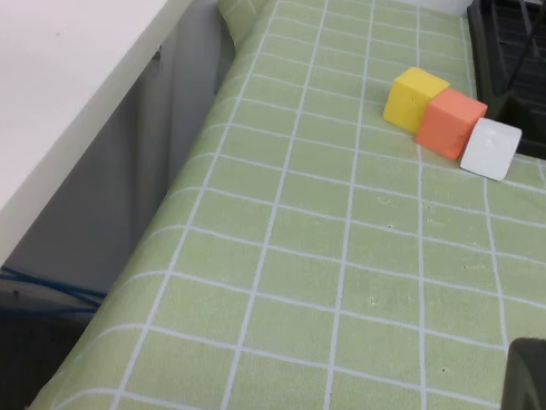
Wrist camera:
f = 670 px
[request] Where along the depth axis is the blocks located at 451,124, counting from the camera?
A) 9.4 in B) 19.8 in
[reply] B
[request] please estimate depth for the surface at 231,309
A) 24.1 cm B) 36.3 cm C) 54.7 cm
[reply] B
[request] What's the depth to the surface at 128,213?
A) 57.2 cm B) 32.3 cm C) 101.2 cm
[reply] C
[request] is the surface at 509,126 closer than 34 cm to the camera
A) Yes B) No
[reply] B
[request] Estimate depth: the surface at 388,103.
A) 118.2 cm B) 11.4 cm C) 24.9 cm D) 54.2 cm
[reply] D
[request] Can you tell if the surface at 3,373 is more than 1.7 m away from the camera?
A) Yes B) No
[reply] B
